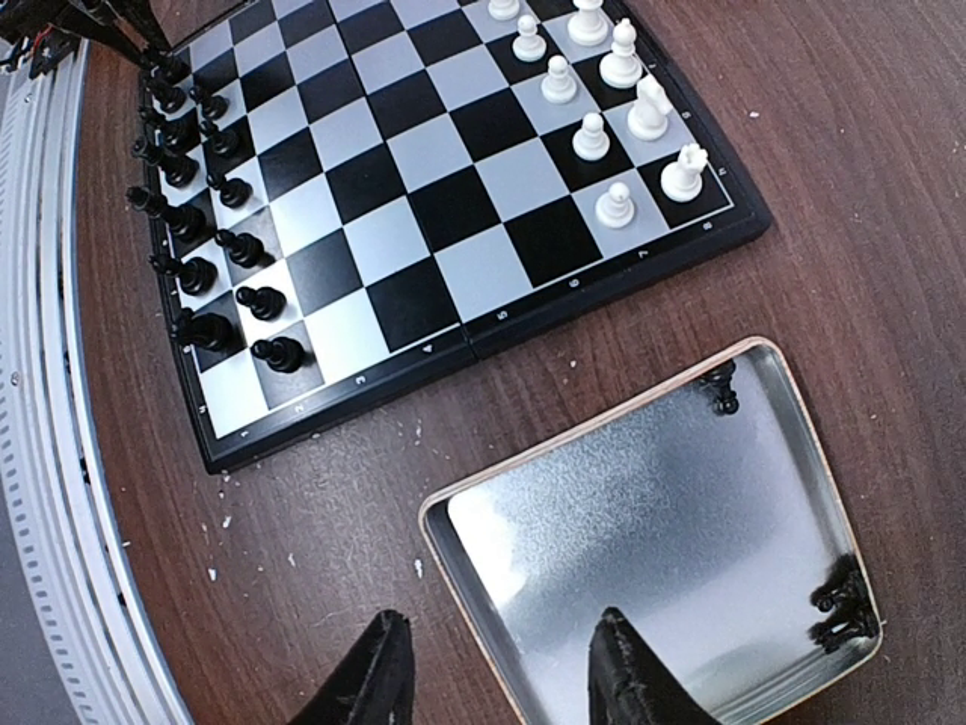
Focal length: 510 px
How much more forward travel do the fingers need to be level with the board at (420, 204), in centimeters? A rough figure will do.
It's 16 cm.

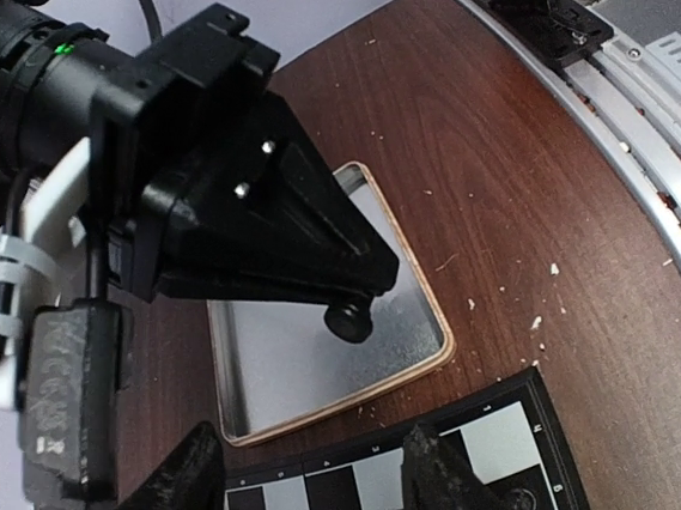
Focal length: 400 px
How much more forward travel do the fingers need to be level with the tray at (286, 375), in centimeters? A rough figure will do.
It's 14 cm.

